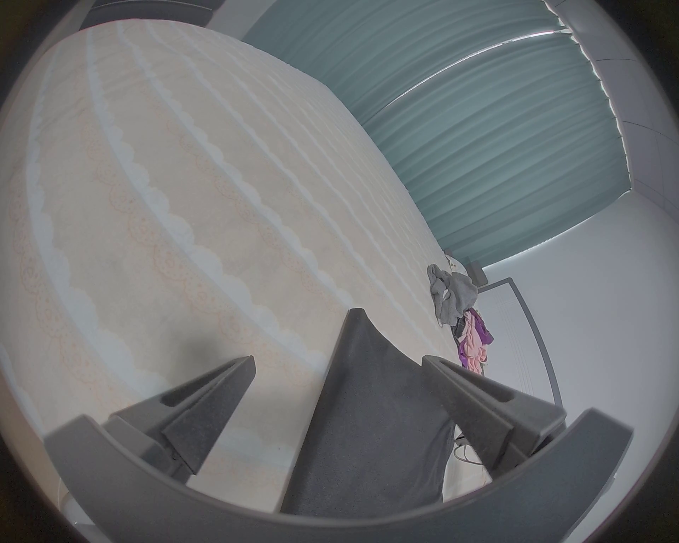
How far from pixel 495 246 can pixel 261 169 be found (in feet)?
6.48

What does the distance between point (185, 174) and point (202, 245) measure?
65 mm

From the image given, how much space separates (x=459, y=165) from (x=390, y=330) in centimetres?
153.2

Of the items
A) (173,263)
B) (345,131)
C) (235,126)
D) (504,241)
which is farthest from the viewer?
(504,241)

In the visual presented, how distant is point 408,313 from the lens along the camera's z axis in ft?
1.04

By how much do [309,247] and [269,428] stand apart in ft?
0.52

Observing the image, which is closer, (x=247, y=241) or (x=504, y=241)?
(x=247, y=241)

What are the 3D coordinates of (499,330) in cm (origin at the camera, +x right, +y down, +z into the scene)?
(110.9, 39.9, 97.8)

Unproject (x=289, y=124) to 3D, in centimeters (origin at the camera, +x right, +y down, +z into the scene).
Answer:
(-8.5, -25.5, 25.8)

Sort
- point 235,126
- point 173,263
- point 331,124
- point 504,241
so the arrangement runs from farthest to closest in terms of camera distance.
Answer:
point 504,241 → point 331,124 → point 235,126 → point 173,263

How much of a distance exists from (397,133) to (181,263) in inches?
63.04

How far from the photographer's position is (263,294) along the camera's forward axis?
12.9cm

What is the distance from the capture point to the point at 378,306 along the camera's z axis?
0.24m

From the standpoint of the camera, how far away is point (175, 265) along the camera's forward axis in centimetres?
8.8

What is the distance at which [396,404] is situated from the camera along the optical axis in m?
0.17

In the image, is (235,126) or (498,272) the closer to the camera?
(235,126)

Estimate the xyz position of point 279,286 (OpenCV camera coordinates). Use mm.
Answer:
(-48, 11, 142)

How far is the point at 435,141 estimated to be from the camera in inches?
43.26

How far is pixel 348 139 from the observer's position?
509mm

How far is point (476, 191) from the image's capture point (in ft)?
3.91

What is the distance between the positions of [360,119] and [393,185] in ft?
3.01

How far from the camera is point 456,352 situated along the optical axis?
535 mm

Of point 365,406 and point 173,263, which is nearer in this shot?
point 173,263
